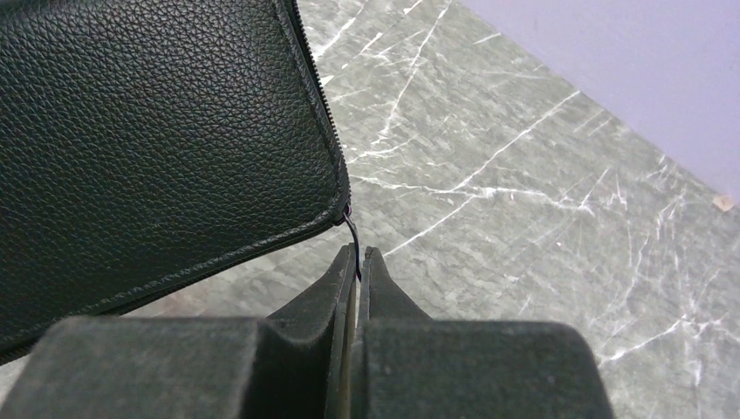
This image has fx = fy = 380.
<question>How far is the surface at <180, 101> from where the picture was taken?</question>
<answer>Around 11.8 cm.</answer>
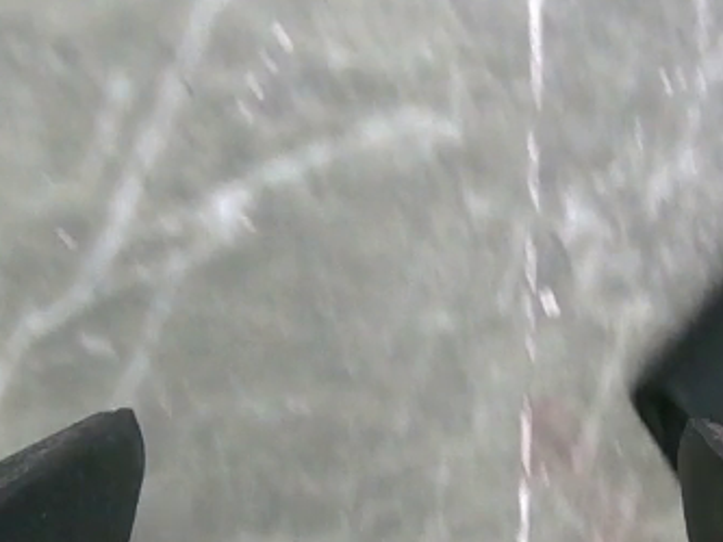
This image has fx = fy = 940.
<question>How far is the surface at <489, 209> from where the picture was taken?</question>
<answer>Around 32.6 cm.</answer>
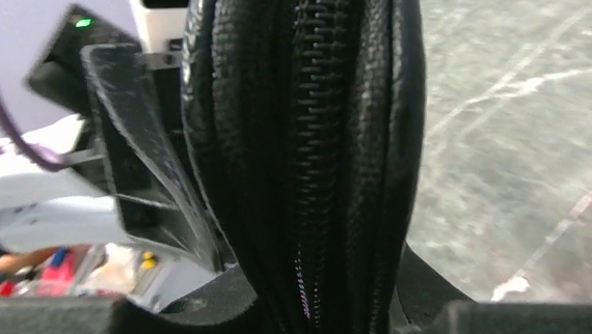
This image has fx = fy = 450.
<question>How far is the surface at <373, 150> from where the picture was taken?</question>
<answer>Around 7.2 cm.</answer>
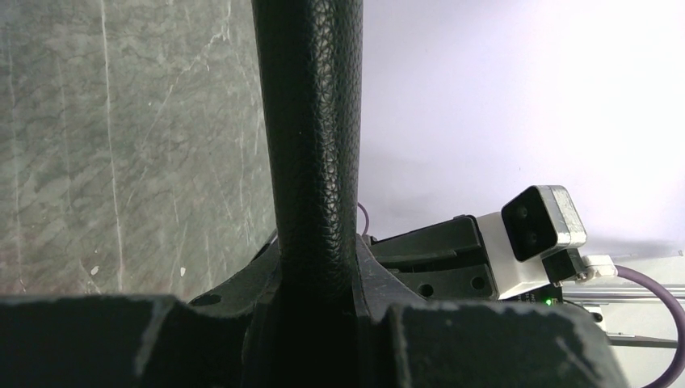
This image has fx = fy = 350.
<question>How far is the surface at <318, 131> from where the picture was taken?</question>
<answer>Around 6.9 cm.</answer>
